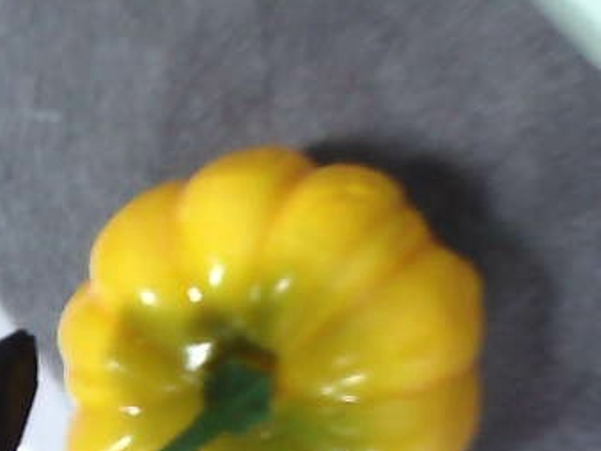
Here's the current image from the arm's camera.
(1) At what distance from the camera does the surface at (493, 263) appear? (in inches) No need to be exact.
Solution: 7 inches
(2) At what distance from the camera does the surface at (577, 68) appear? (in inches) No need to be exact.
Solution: 7 inches
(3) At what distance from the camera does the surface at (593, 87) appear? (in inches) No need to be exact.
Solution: 7 inches
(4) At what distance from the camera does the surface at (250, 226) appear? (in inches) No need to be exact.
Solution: 6 inches
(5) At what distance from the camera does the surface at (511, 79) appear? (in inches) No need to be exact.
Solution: 7 inches
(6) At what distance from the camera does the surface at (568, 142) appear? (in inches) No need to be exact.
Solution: 7 inches
